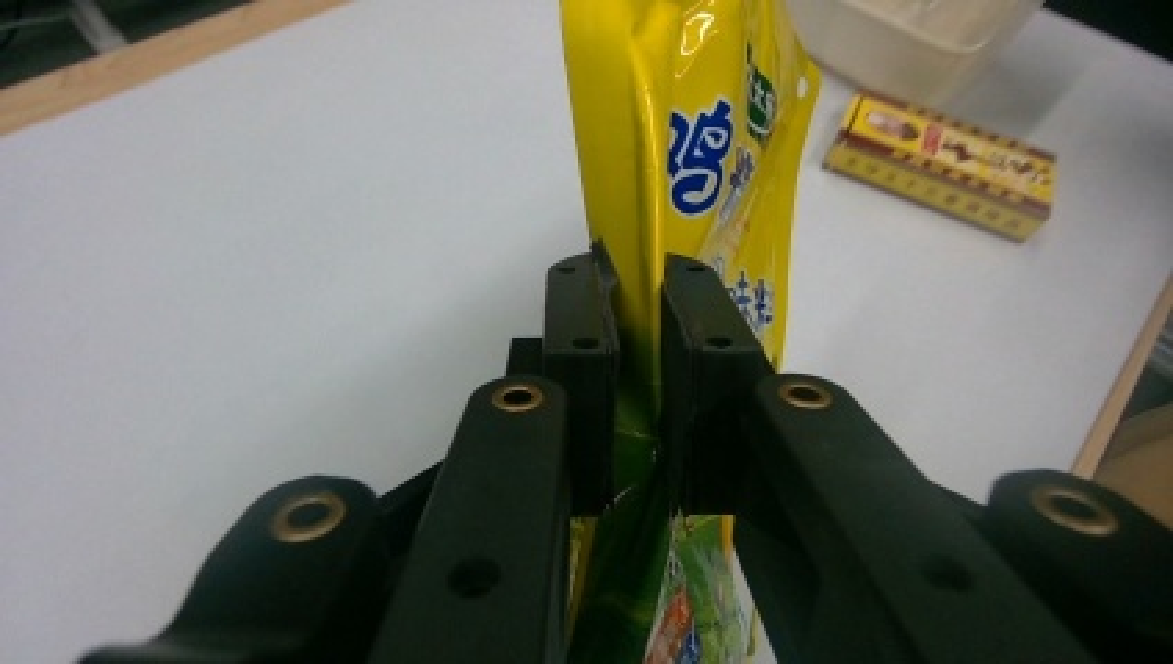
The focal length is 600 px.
Actual length of the box near (941, 161), please. Measure in centimetres. Leave out the unit.
Answer: 11.9
